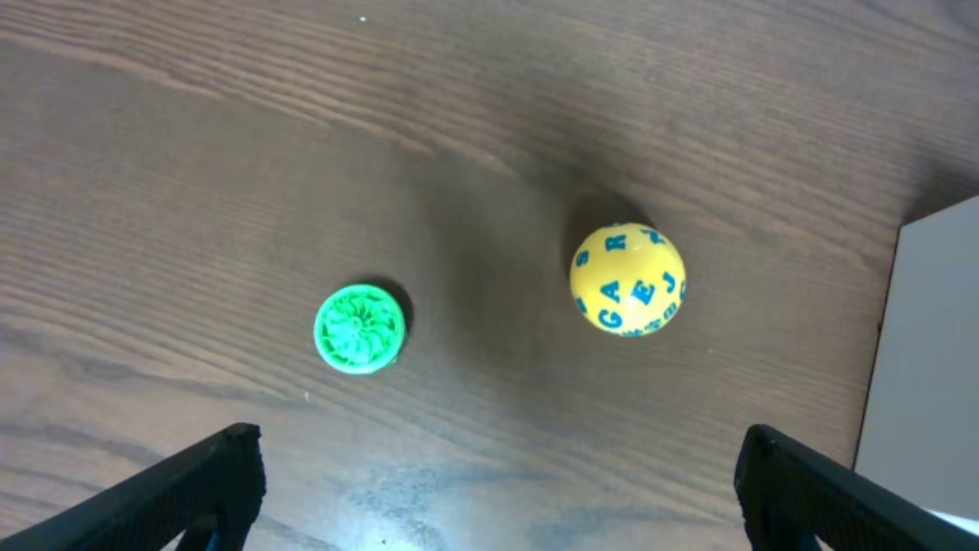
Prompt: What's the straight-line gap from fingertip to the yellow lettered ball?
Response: 18.4cm

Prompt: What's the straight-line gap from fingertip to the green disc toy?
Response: 20.6cm

